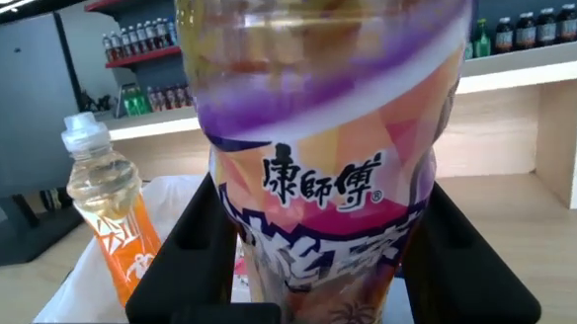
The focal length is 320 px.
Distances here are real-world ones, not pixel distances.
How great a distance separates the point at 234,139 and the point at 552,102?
499 mm

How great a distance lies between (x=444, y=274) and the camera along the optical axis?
7.6 cm

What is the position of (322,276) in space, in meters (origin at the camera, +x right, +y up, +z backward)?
(0.009, -0.030, -0.085)

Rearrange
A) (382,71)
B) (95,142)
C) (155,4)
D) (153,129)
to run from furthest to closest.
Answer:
(155,4) > (153,129) > (95,142) > (382,71)

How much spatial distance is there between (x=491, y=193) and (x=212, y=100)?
51.7cm

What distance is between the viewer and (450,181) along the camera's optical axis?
0.525 m

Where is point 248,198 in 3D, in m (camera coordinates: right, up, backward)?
(-0.010, -0.009, -0.077)

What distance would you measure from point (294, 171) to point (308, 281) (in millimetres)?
34

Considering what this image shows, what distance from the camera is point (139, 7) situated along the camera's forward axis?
2095mm

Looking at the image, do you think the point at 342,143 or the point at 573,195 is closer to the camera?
the point at 342,143

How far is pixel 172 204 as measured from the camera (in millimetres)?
459

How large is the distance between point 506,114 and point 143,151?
27.06 inches

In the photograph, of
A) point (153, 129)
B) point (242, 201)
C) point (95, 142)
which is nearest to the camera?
point (242, 201)

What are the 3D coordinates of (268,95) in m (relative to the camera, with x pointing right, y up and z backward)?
(-0.004, 0.012, -0.061)

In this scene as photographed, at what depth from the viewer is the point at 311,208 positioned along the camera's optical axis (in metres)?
0.073

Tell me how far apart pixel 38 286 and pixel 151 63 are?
1920 millimetres

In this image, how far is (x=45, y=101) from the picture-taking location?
0.608 metres

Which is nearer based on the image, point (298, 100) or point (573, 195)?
point (298, 100)

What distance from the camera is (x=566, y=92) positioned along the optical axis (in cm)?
38.7

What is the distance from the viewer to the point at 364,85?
5.9 cm

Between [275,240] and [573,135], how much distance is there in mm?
463

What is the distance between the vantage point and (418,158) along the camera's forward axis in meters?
0.072

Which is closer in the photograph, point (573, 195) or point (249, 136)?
point (249, 136)
